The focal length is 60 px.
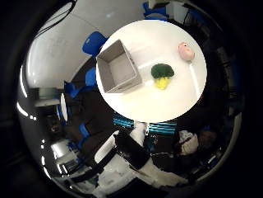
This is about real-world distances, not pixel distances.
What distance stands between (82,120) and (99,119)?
4.088ft

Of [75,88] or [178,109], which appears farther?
[75,88]

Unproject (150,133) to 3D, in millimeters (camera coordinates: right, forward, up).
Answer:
(182, 494, -322)

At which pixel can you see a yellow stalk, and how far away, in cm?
(162,84), 35.4 cm

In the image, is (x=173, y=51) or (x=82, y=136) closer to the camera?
(x=173, y=51)

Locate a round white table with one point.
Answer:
[177,99]

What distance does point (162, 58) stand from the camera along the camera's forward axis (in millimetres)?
374

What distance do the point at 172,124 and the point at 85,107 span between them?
2.523 m

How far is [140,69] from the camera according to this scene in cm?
44.1

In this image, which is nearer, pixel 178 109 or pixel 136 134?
pixel 136 134

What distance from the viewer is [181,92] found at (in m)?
0.338

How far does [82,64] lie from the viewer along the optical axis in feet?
6.588

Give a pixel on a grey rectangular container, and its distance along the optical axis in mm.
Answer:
(117, 66), 501 mm

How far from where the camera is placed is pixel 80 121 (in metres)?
2.226

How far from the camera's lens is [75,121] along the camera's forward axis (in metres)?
2.433

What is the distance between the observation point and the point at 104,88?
0.380m

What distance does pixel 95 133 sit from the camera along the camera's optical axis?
1.460 meters

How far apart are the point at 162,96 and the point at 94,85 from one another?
1021 millimetres

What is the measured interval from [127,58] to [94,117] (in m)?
1.930

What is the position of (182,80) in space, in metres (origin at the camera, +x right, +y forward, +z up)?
(0.356, 0.331, 0.116)

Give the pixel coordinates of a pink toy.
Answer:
(187,51)
